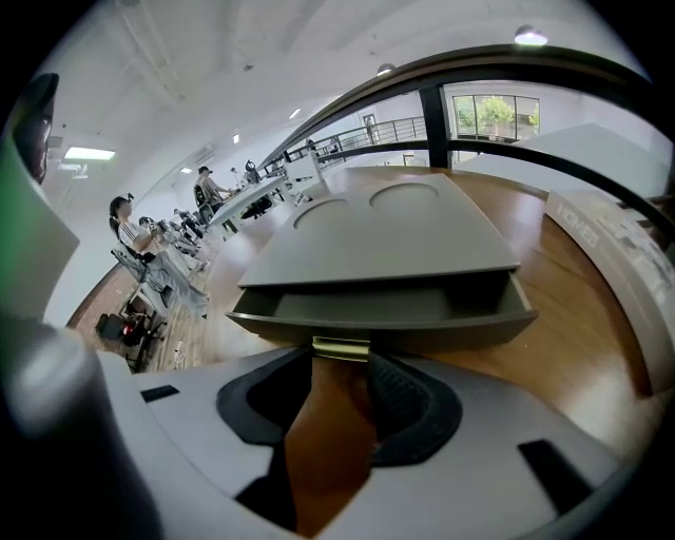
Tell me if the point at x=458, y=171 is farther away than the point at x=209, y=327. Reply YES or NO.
YES

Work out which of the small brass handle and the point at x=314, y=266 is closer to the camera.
the small brass handle

